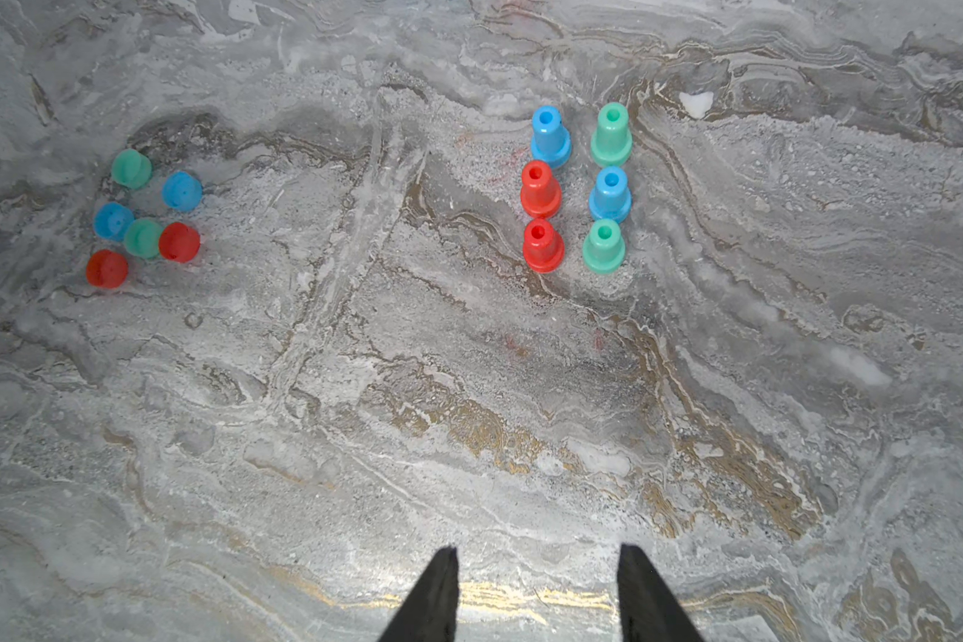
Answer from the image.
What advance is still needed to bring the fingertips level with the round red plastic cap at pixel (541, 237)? 17.3 centimeters
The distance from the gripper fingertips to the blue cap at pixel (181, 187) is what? 36.4 centimeters
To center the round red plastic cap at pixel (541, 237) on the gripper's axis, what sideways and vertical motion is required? Left: 0.2 centimeters, then up: 3.2 centimeters
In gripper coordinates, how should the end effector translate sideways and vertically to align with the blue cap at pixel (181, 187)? Left: 26.4 centimeters, then up: 4.8 centimeters
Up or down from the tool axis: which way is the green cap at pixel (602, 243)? Up
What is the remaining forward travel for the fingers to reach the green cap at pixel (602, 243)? 16.0 centimeters
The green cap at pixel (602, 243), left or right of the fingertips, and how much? Right: 3.1 centimeters
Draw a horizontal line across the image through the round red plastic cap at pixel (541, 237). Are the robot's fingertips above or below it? Below
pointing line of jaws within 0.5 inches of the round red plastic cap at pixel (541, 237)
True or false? False
